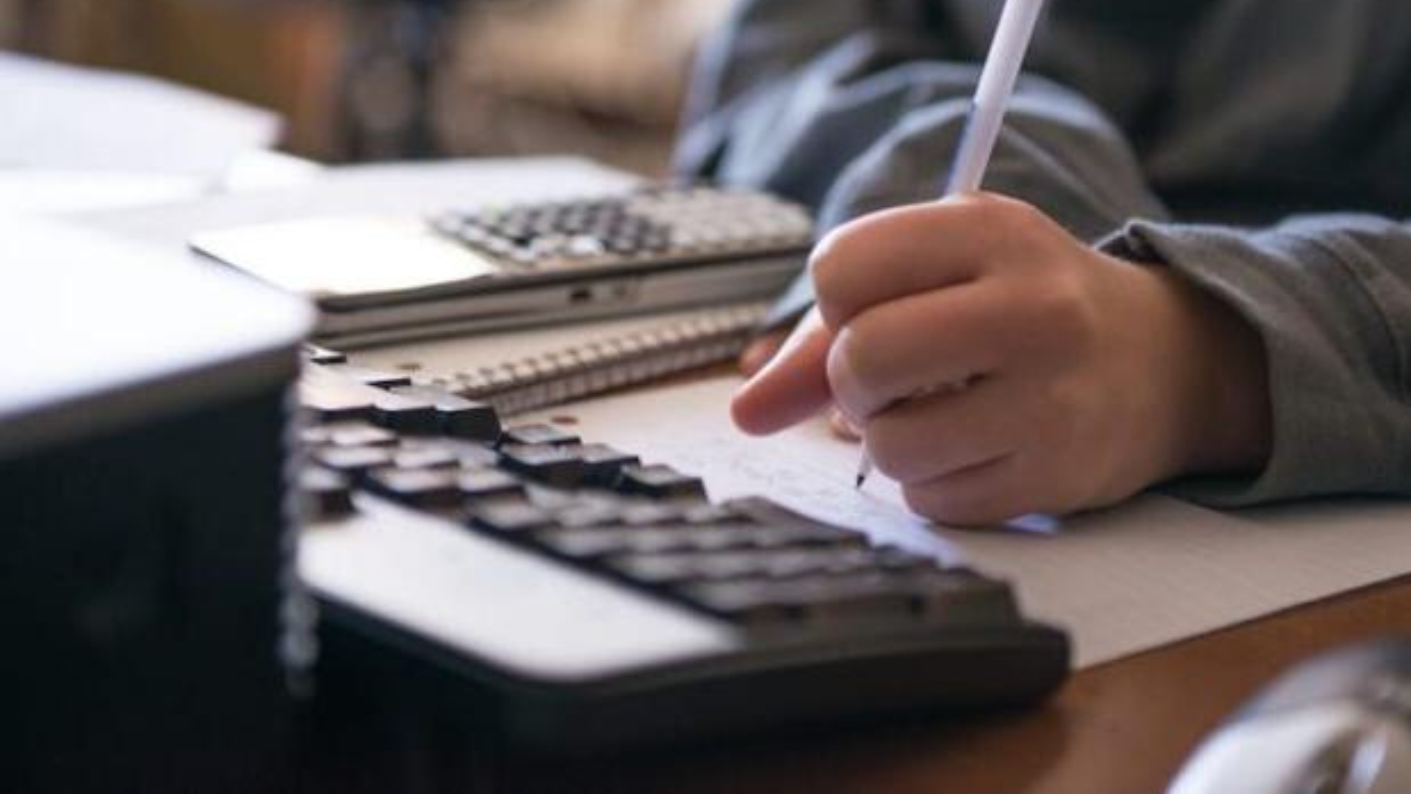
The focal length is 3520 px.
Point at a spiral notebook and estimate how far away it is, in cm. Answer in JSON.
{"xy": [573, 357], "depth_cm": 102.0}
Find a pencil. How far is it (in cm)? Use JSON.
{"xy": [1008, 44], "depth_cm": 94.2}
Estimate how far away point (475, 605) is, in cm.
74.2
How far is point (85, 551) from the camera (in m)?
0.691
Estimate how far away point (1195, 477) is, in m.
0.969
